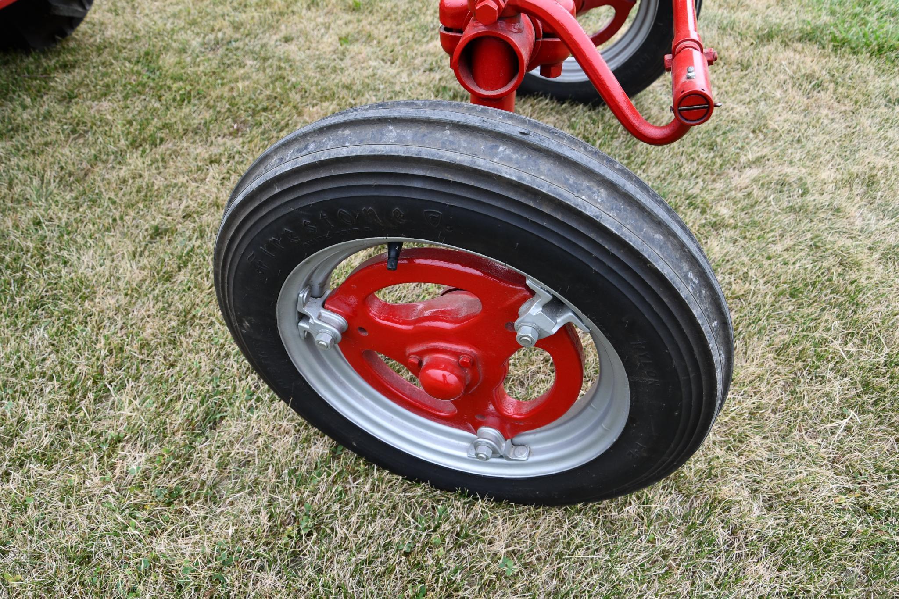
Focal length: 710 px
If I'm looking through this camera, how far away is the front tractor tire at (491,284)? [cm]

About 76.9 centimetres.

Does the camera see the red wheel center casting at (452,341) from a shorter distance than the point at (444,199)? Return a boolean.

False

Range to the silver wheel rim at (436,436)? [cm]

About 96.5 centimetres.

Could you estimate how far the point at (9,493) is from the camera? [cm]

About 94.6 centimetres.

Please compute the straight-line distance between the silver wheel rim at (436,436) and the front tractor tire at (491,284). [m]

About 0.289 metres.

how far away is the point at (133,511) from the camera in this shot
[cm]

About 94.2 centimetres.

